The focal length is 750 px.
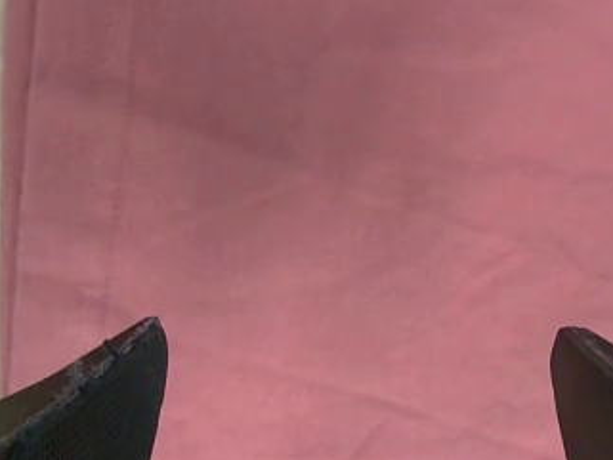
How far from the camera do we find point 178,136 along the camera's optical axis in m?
0.191

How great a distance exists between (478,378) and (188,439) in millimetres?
90

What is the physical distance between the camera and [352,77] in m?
0.194

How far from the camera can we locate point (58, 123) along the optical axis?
0.185m

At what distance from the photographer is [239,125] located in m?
0.193

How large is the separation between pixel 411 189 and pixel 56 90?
0.307 feet

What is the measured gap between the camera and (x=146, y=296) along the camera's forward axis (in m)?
0.204

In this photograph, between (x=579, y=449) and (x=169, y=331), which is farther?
(x=169, y=331)

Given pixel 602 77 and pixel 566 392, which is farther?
pixel 602 77

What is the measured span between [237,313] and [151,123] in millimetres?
57

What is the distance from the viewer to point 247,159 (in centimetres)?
19.6

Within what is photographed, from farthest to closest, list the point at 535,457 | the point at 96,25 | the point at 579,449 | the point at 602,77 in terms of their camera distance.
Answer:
the point at 535,457, the point at 602,77, the point at 96,25, the point at 579,449

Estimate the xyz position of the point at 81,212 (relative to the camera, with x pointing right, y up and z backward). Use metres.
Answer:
(-0.056, 0.004, -0.194)

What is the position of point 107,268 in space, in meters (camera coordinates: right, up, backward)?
(-0.051, -0.010, -0.199)

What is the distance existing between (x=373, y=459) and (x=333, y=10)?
13.7 centimetres

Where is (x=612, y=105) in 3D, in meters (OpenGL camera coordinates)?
(0.088, 0.036, -0.209)

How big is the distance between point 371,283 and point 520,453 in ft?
0.284

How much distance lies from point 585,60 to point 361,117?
6.6 centimetres

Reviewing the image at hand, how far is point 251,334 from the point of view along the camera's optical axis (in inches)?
8.39

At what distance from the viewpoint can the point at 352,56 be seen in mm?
192

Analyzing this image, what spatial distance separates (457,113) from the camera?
0.663ft

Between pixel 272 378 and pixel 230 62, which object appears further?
pixel 272 378

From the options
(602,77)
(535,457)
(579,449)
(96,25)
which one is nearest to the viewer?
(579,449)
